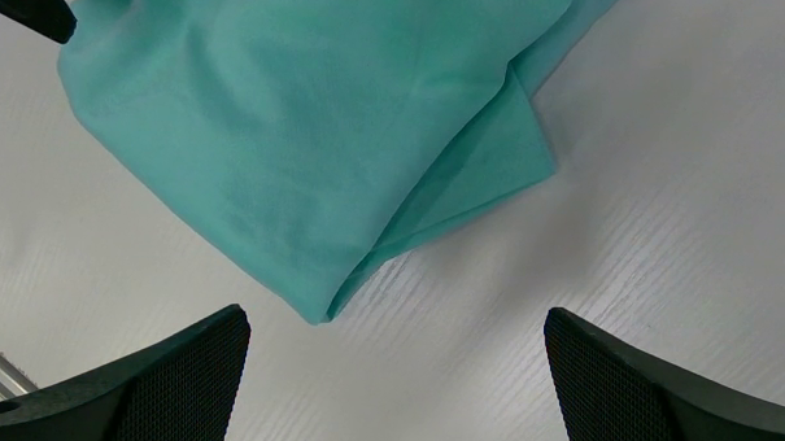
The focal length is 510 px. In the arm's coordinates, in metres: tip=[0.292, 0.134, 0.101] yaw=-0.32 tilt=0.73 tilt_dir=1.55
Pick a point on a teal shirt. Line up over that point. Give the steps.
Teal shirt: pixel (318, 100)
Going straight down, the gripper lands at: (445, 260)
Offset right in the picture ≈ -0.045 m
Offset up in the picture ≈ 0.068 m
Picture right, in the arm's axes = (cos(yaw), sin(yaw)) = (cos(-0.32), sin(-0.32)) = (0.949, -0.315)
Picture up, in the arm's axes = (-sin(yaw), cos(yaw)) = (0.315, 0.949)
Move = offset right * picture right + offset up * picture up = -0.045 * (0.949, -0.315) + 0.068 * (0.315, 0.949) = (-0.021, 0.079) m
Goal = tip + move = (0.292, 0.134) + (-0.021, 0.079) = (0.271, 0.213) m
Length of the move = sqrt((-0.021)^2 + 0.079^2) = 0.082 m
Already lined up (within 0.02 m)? 0.082 >= 0.02, so no
